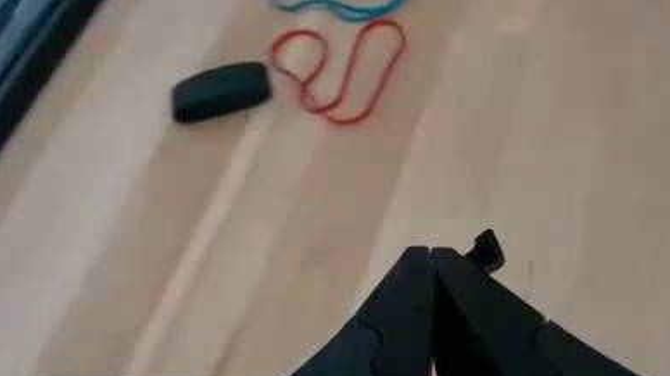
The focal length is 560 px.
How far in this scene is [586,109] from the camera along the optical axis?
0.284 m

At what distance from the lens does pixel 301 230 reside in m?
0.285

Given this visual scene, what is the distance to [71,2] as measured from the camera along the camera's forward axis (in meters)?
0.375

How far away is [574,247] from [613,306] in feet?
0.100

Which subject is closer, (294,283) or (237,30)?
(294,283)

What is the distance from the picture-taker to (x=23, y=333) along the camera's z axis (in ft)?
0.945

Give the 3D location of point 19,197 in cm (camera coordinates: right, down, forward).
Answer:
(-18.0, 0.5, 32.7)

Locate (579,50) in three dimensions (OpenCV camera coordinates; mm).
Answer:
(135, -76, 300)

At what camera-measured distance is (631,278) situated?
9.59 inches

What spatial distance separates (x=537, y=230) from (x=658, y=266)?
0.178ft

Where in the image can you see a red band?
(399, 50)

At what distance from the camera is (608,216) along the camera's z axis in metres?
0.258

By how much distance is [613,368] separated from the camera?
6.1 centimetres

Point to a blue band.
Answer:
(373, 12)

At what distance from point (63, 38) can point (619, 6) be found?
1.136ft

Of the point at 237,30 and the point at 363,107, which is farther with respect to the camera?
the point at 237,30

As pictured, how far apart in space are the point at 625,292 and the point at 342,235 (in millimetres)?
132

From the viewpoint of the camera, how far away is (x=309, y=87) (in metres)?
0.323

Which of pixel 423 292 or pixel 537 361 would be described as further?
pixel 423 292
